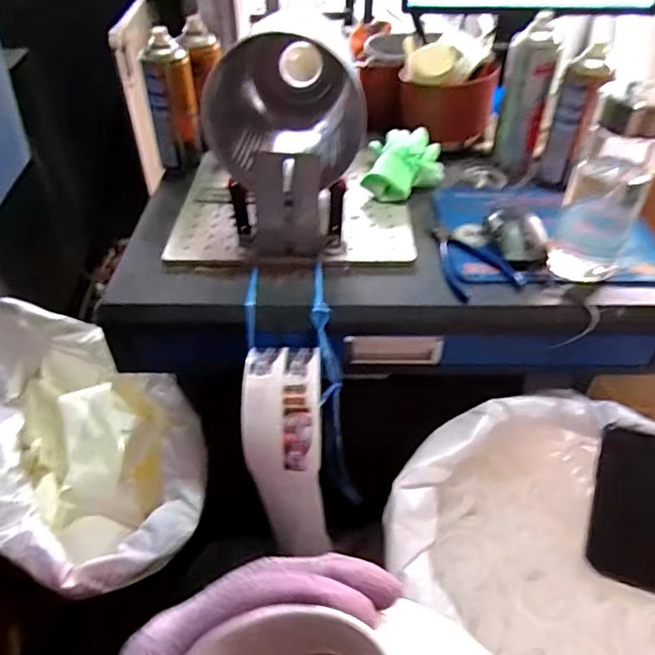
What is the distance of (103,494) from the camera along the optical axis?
71.6 cm

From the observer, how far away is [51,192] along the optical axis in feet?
4.470

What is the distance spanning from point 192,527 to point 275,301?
0.320 m

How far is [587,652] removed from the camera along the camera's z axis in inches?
20.13

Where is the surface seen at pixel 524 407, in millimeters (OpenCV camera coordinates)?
(228, 92, 619)

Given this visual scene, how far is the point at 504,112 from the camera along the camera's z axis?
745mm

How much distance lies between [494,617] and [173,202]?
24.29 inches

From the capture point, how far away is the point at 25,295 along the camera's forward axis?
133.0cm

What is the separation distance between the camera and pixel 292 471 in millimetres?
522

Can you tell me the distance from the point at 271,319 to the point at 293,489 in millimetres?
179

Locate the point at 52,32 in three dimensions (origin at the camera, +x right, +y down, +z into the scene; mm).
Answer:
(-734, -788, 1433)

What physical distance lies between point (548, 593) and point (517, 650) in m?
0.070

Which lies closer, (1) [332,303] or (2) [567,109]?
(1) [332,303]

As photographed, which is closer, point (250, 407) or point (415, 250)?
point (250, 407)

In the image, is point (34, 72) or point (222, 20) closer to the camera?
point (222, 20)

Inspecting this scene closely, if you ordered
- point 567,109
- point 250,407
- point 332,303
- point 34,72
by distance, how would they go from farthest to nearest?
point 34,72
point 567,109
point 332,303
point 250,407

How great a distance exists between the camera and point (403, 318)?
0.588 meters

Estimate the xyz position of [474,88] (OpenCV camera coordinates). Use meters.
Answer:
(0.219, -0.355, 0.798)

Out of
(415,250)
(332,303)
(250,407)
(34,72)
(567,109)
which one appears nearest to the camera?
(250,407)

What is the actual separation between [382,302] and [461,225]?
0.174 meters

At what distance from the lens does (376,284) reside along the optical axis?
602mm

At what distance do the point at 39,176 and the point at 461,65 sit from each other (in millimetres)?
1030

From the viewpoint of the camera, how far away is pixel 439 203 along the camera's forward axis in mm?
719
